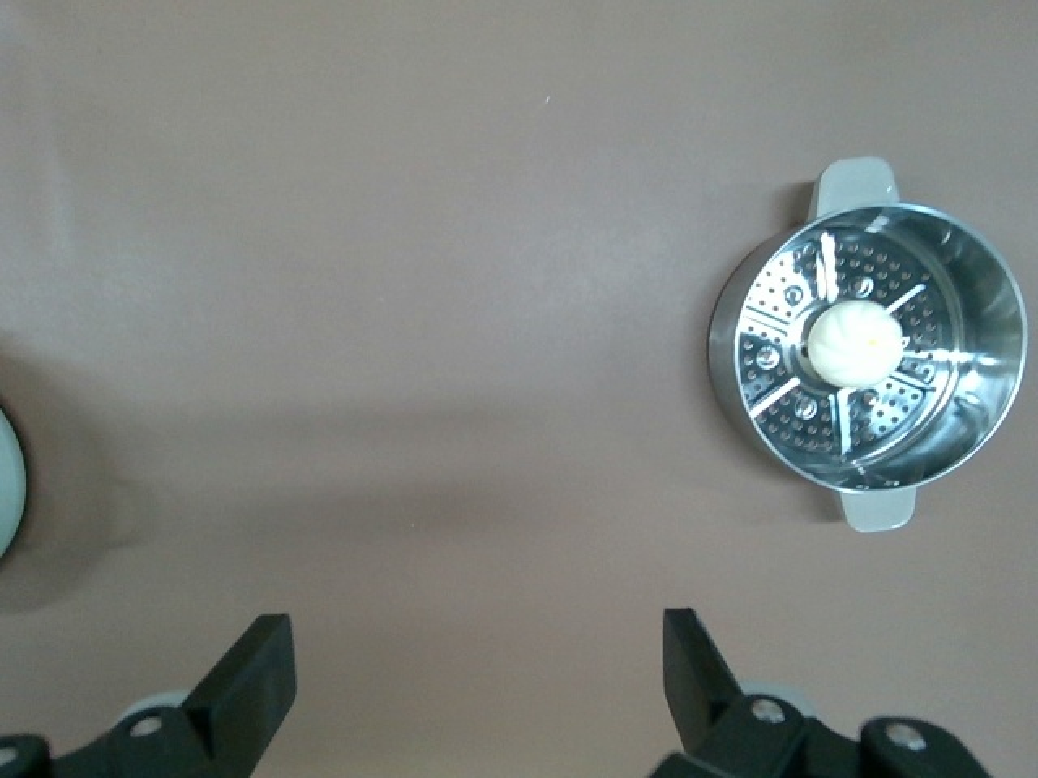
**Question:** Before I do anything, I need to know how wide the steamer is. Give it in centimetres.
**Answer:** Around 25.2cm

